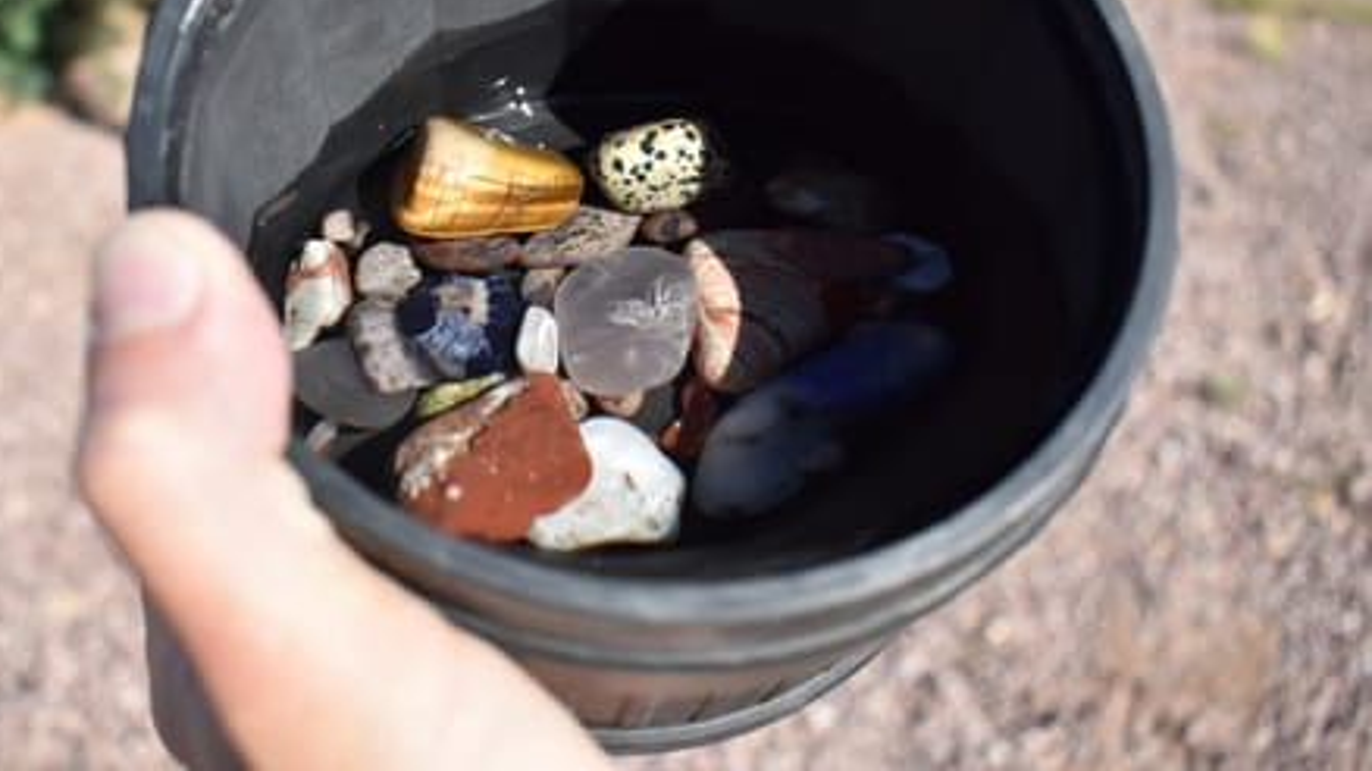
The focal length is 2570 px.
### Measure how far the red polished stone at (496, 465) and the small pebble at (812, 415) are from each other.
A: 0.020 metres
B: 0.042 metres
B

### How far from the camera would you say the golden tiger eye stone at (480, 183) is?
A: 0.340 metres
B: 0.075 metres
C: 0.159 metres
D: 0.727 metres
A

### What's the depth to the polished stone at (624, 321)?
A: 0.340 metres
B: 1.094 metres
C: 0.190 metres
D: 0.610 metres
A

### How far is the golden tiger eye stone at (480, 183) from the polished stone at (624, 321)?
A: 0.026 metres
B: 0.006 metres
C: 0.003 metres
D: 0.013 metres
A

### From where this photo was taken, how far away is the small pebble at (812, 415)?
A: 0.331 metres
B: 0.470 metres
A

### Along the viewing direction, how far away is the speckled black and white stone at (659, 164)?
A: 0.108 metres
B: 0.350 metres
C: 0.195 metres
B

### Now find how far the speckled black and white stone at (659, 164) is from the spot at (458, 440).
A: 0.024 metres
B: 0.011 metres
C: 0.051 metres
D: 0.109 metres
C

